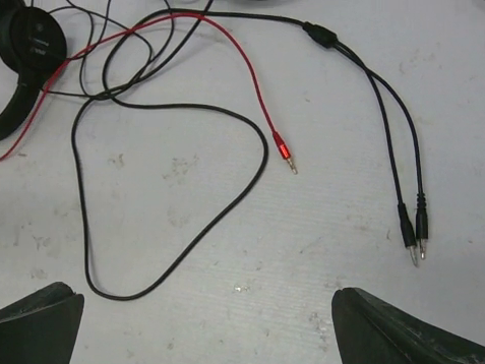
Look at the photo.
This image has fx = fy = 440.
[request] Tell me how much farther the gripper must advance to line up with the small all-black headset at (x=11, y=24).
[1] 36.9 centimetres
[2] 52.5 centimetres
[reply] 1
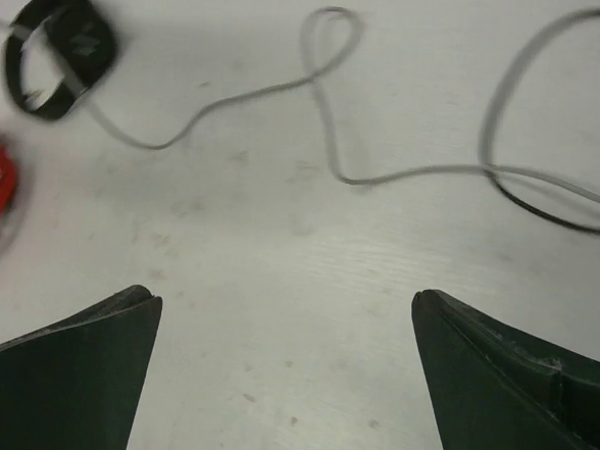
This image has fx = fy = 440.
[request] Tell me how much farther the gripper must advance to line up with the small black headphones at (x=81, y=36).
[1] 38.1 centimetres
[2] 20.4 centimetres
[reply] 1
